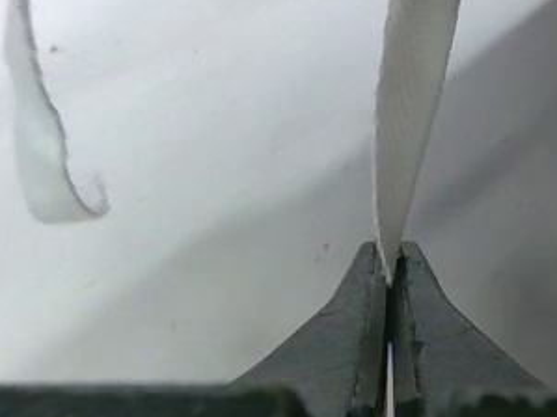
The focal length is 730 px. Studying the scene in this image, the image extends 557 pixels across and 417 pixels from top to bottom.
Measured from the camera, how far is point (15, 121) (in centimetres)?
23.9

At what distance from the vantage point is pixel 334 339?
0.305ft

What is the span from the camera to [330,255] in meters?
0.231

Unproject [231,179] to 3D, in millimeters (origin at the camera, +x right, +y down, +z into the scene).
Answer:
(-14, -10, 241)

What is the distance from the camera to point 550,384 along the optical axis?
21.8 cm

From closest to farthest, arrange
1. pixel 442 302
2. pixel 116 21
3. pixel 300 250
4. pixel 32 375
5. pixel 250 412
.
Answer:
pixel 250 412
pixel 442 302
pixel 32 375
pixel 300 250
pixel 116 21

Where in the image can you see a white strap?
[427, 0]

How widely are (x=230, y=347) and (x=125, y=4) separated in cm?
13.7

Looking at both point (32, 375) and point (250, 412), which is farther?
point (32, 375)

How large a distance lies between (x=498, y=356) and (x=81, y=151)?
18.0 centimetres

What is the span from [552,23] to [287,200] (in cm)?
16.3

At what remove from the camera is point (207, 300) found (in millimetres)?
217

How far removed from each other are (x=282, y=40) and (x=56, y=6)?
80 mm

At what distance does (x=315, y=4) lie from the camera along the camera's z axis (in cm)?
29.2

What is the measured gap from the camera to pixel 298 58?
10.81 inches

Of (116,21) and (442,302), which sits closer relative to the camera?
(442,302)

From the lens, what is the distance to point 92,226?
0.738 feet

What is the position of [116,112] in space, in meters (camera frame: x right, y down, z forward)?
(-0.052, -0.032, 0.248)
